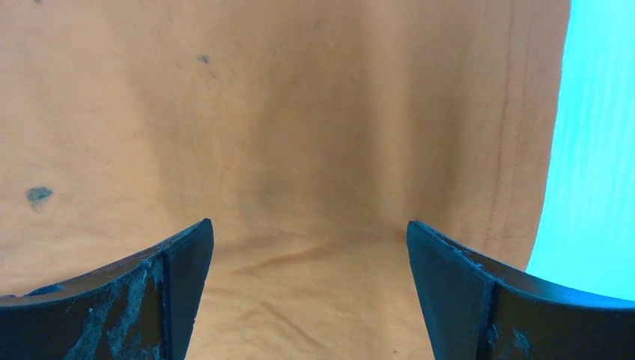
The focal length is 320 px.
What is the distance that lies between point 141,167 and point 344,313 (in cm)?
14.1

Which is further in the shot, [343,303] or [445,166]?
[343,303]

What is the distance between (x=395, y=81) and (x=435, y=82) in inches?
0.65

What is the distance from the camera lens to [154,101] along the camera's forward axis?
16.6cm

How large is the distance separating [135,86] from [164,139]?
0.097 feet

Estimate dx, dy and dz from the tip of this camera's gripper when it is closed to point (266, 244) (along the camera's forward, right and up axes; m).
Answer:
(0.031, -0.025, -0.014)

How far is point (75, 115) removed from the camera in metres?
0.178

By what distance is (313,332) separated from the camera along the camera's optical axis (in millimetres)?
193

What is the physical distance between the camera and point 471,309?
0.088 meters

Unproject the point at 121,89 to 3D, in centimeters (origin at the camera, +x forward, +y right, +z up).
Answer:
(16.8, -10.3, 4.8)

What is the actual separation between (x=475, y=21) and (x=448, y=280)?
0.331 feet

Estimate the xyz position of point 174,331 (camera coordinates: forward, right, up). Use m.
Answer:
(0.106, -0.047, -0.049)

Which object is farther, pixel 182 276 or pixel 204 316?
pixel 204 316

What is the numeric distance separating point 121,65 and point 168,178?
62mm

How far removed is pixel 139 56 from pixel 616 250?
9.58 inches

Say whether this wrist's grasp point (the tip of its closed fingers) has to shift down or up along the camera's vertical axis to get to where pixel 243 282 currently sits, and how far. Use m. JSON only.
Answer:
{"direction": "down", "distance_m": 0.039}

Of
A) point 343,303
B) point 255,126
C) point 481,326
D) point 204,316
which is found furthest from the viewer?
point 204,316

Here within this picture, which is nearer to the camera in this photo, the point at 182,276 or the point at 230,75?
the point at 182,276

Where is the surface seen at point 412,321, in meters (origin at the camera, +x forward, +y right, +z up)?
(0.177, 0.052, -0.077)

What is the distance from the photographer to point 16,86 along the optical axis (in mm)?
180

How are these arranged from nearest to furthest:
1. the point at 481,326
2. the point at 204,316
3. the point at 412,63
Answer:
the point at 481,326 → the point at 412,63 → the point at 204,316

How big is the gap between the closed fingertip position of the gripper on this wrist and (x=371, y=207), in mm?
34

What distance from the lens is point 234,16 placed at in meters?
0.145

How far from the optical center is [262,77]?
5.96 inches

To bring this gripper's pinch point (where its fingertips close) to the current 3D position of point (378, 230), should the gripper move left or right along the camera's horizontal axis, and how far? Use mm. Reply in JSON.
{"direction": "right", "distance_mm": 35}

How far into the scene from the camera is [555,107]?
0.432 ft

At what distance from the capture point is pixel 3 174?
20.2cm
